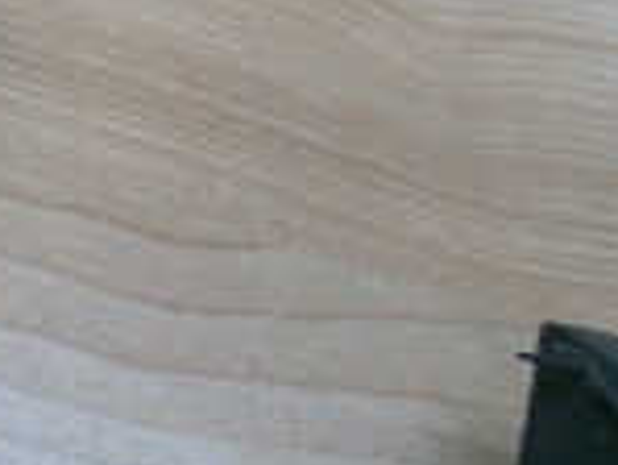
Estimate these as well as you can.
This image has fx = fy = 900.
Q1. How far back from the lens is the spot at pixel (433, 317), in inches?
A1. That's 4.7in.

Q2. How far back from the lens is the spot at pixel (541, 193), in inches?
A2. That's 5.3in.

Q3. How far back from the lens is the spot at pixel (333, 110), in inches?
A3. That's 5.4in.

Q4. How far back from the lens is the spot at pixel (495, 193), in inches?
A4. That's 5.2in.

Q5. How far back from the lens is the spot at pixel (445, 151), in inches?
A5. That's 5.3in.

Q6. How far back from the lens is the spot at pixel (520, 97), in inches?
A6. That's 5.6in.

